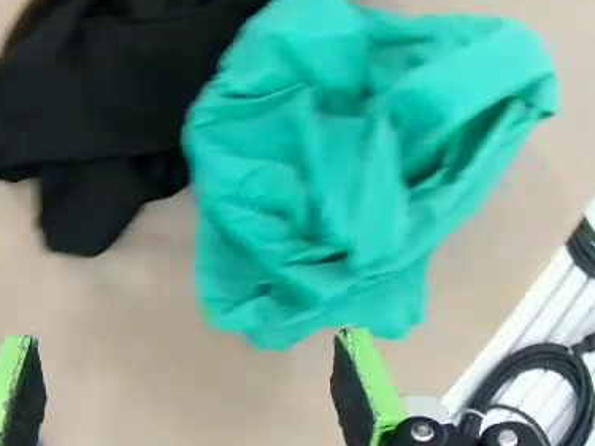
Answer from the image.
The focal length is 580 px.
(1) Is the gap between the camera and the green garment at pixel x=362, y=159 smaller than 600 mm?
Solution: Yep
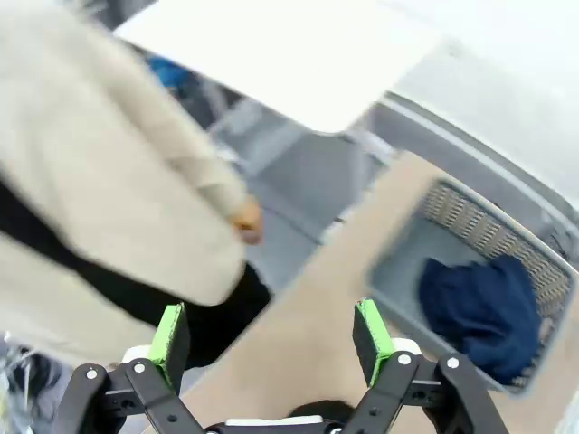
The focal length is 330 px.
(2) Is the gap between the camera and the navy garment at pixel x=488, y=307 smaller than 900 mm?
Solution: Yep
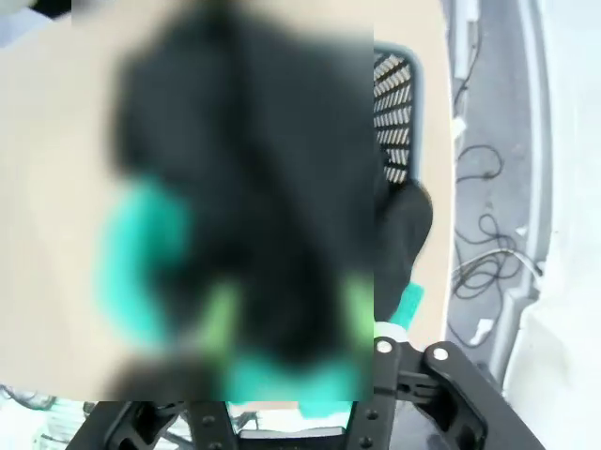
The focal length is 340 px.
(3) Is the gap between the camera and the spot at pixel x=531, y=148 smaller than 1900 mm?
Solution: Yep
